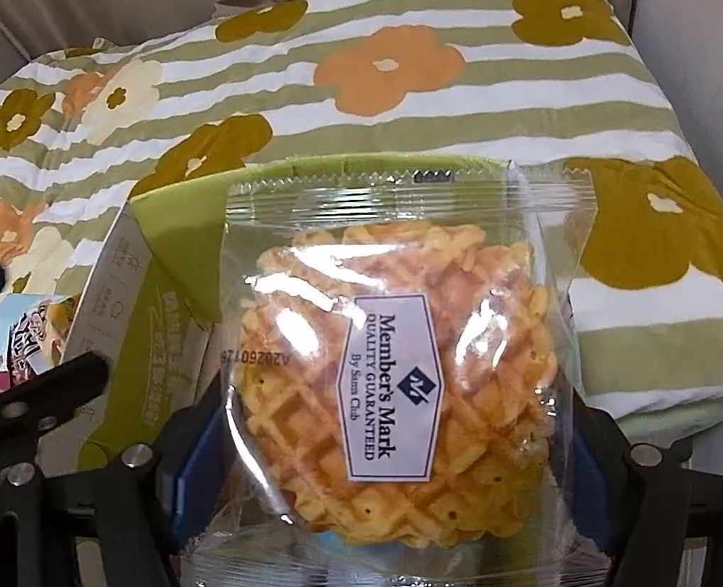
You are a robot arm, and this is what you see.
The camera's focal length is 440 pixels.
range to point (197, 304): 32.2 centimetres
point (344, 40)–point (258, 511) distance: 93.3 centimetres
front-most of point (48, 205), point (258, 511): Point (258, 511)
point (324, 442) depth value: 9.5 centimetres
